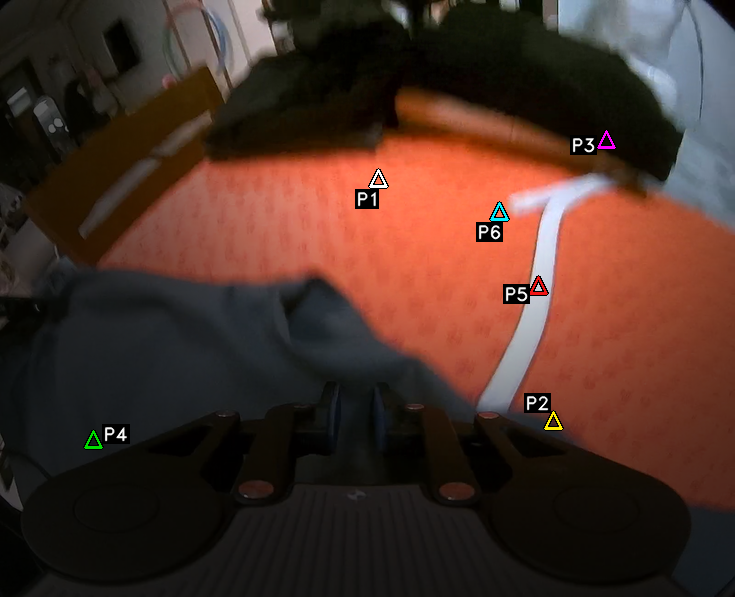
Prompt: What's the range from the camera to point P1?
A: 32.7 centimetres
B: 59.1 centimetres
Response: A

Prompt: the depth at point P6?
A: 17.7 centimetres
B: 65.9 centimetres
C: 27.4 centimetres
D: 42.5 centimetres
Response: C

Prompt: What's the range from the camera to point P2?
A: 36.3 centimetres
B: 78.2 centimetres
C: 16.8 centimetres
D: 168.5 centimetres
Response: C

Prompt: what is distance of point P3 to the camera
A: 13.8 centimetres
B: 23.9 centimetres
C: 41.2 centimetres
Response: B

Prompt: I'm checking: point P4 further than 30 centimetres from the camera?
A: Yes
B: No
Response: B

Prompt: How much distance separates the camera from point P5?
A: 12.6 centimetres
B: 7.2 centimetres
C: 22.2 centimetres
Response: C

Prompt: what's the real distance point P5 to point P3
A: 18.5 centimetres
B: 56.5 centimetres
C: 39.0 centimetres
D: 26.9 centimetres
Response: A

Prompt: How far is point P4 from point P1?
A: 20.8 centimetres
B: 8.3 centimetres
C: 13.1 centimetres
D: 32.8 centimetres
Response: D

